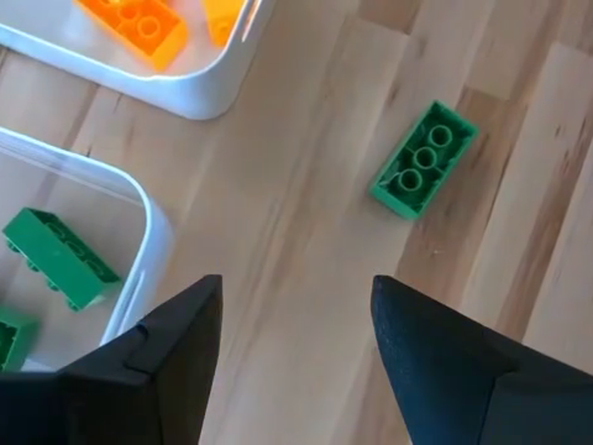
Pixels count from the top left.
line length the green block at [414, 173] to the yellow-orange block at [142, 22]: 19 centimetres
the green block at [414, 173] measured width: 3 centimetres
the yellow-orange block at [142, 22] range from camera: 24 centimetres
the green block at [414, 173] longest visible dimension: 7 centimetres
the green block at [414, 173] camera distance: 24 centimetres
